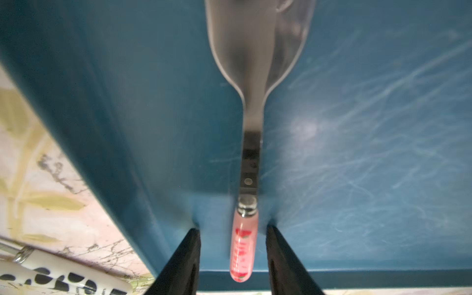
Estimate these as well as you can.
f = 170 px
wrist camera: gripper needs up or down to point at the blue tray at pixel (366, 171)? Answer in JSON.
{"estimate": "up"}

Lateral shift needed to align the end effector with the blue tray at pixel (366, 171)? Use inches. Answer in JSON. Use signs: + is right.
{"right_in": 2.1}

